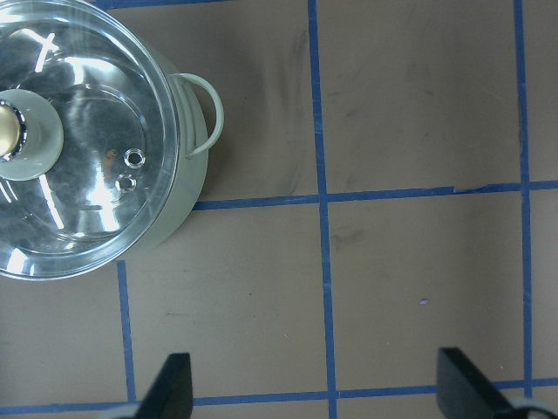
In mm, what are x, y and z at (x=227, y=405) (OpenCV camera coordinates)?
(-69, 242, 490)

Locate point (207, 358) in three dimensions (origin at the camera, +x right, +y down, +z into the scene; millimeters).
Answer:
(-93, 183, 486)

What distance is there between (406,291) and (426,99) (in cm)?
22.7

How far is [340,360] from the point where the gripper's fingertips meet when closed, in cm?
35.3

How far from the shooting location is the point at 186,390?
137mm

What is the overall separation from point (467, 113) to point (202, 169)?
30.8cm

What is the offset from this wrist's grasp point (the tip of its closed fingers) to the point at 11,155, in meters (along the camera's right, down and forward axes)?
(-0.202, -0.096, 0.121)

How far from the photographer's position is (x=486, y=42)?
46.0cm

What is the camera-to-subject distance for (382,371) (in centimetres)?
48.6

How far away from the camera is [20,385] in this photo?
489 mm

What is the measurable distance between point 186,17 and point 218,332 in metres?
0.368

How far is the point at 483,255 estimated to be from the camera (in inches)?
18.73

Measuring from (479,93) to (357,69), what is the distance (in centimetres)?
14.3

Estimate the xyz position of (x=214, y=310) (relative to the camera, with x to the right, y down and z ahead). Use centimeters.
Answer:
(-8.3, 12.4, 48.2)

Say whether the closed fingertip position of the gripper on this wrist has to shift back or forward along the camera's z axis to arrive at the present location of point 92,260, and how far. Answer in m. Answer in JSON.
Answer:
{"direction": "forward", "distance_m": 0.184}

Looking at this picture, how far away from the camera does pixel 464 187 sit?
47.1 cm

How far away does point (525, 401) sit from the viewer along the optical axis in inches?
19.17

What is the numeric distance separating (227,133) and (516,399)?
472 millimetres

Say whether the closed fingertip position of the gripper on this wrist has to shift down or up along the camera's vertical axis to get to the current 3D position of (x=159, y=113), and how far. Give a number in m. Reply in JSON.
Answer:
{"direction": "up", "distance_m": 0.141}

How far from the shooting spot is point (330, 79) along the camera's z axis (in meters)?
0.463

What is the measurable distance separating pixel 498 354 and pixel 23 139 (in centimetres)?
53.5

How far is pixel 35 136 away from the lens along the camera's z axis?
29.3 cm
